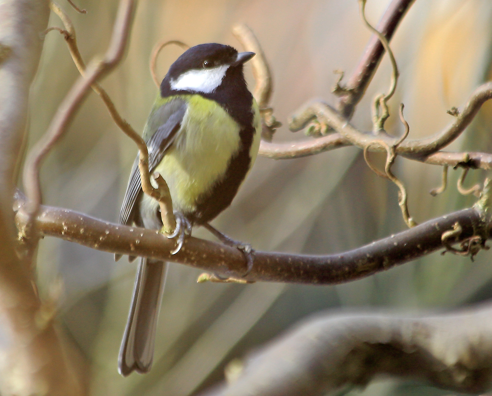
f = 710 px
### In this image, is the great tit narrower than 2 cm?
no

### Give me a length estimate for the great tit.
13.2 cm

